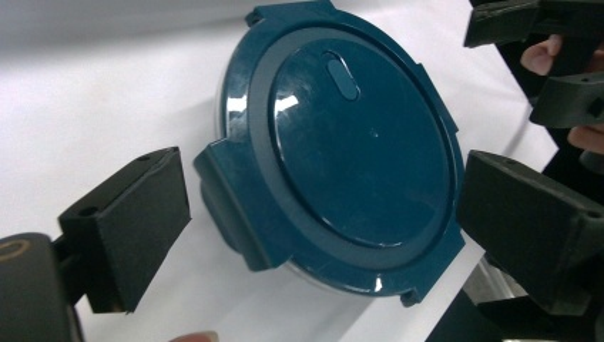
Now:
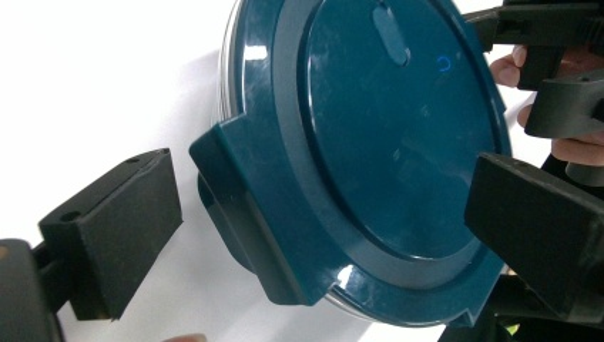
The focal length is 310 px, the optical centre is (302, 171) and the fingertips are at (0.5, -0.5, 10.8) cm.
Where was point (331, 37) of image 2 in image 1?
[293, 84]
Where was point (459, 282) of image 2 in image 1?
[408, 267]
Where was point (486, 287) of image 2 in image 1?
[434, 272]
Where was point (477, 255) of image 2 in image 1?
[428, 249]
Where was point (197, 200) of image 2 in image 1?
[201, 204]
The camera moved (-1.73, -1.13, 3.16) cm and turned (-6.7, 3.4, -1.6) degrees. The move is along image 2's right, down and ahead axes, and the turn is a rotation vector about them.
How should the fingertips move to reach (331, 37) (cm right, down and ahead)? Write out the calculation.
Same point in image 1: (293, 84)
Lens distortion: small
Corrected for the turn = (293, 84) rotated by (6.7, -3.4, 1.6) degrees = (277, 43)
Disparity in x = 277 - 331 = -54 px
Pixels from centre = 277 - 302 = -25 px
Depth = (focal length * move right - pixels from centre * move ahead) / disparity = (310 * (-1.73) - (-25) * 3.16) / (-54) = (-536.3 - (-79)) / (-54) = -457.3 / (-54) = 8.5 cm
Right of the camera = (x - centre x) * depth / focal length = (331 - 302) * 8.5 / 310 = 0.8 cm
Down from the camera = (y - centre y) * depth / focal length = (37 - 171) * 8.5 / 310 = -3.7 cm
Offset = (right, down, depth) - fingertips = (0.8, -3.7, 8.5) - (0.5, -0.5, 10.8) = (0.3, -3.2, -2.3) cm
Is that point where the fingertips would close? no
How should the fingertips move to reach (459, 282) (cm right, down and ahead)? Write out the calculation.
Same point in image 1: (408, 267)
Lens distortion: small
Corrected for the turn = (408, 267) rotated by (6.7, -3.4, 1.6) degrees = (383, 230)
Disparity in x = 383 - 459 = -76 px
Pixels from centre = 383 - 302 = 81 px
Depth = (focal length * move right - pixels from centre * move ahead) / disparity = (310 * (-1.73) - 81 * 3.16) / (-76) = (-536.3 - 255.96) / (-76) = -792.26 / (-76) = 10.4 cm
Right of the camera = (x - centre x) * depth / focal length = (459 - 302) * 10.4 / 310 = 5.3 cm
Down from the camera = (y - centre y) * depth / focal length = (282 - 171) * 10.4 / 310 = 3.7 cm
Offset = (right, down, depth) - fingertips = (5.3, 3.7, 10.4) - (0.5, -0.5, 10.8) = (4.8, 4.2, -0.4) cm
Is that point where the fingertips would close? no
